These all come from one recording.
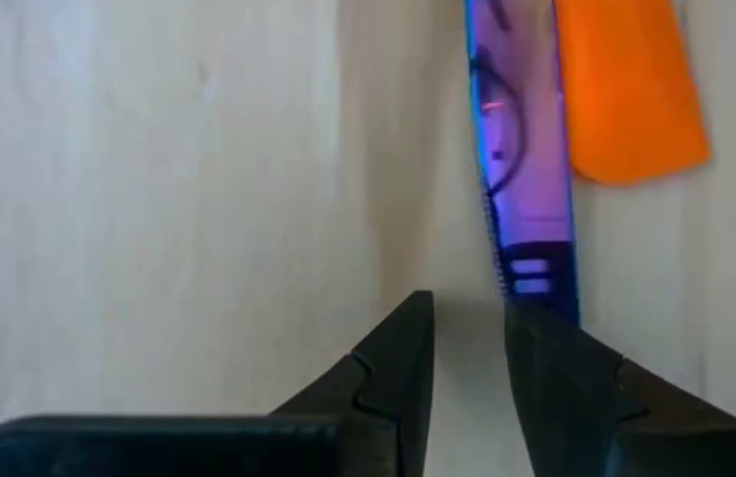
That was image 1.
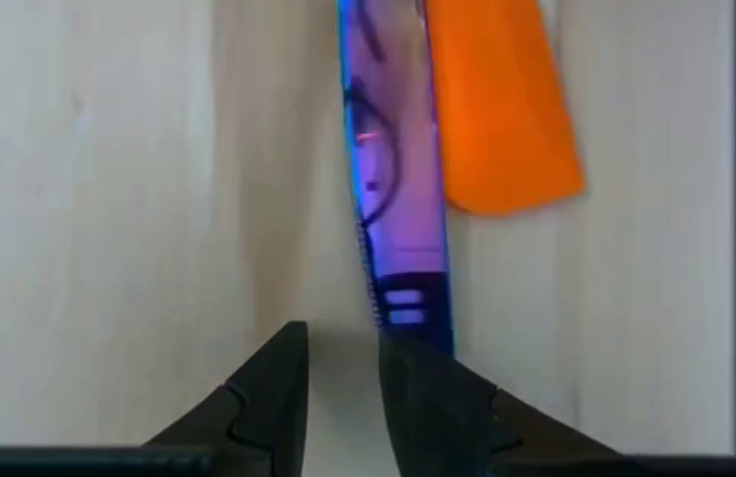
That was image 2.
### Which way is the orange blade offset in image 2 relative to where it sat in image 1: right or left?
left

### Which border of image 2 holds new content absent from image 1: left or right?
right

